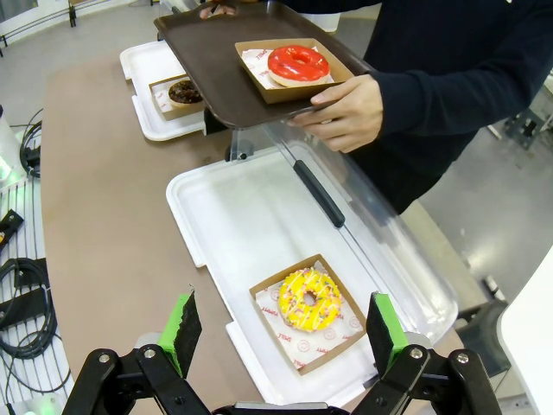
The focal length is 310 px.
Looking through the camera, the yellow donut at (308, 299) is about 443 mm away.
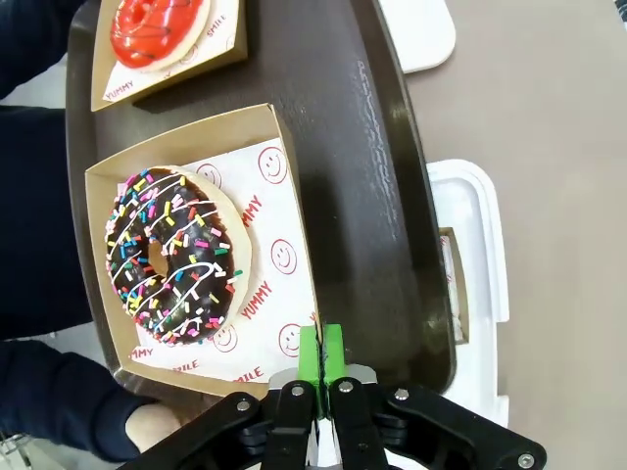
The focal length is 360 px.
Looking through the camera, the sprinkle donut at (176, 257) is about 178 mm away.
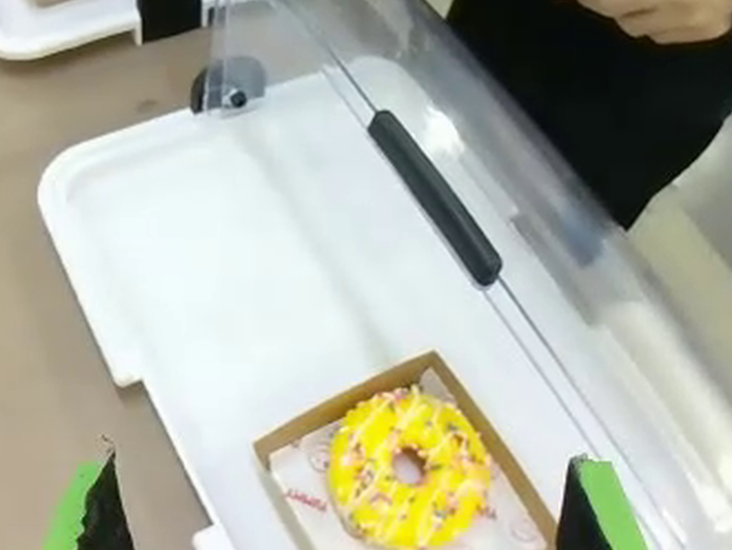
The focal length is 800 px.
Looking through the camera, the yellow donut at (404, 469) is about 453 mm away.
